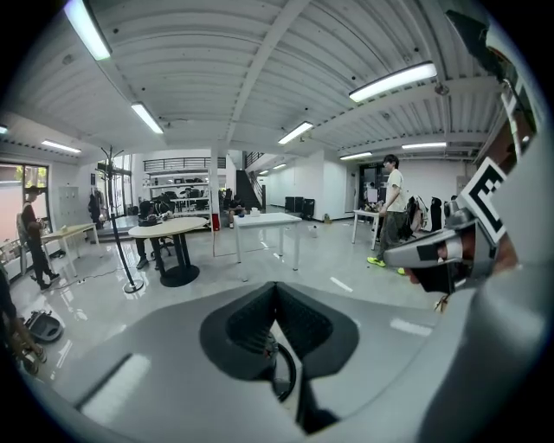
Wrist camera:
How far does the camera sit from the surface at (216, 201)?
a) 3.7 metres b) 6.6 metres c) 21.4 metres d) 11.9 metres
a
Determine whether the surface at (162, 271) is located at a distance greater than 2.4 metres from the camera.
a) Yes b) No
b
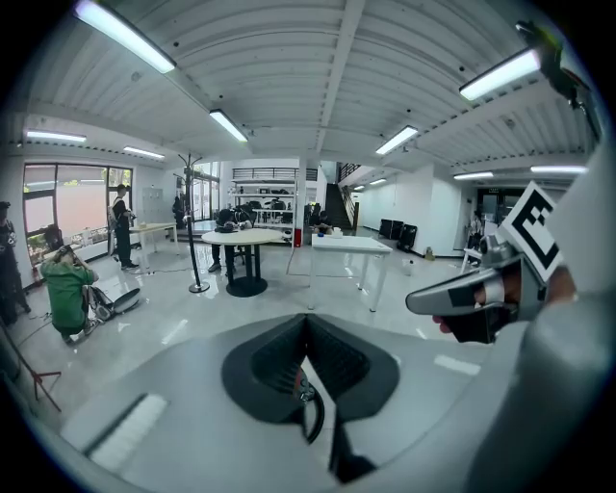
How far does the camera sit from the surface at (384, 132)?
a) 1.1 metres b) 4.3 metres c) 8.6 metres d) 2.2 metres
d
Determine whether the surface at (226, 295) is located at a distance greater than 0.84 metres from the camera.
a) Yes b) No
a
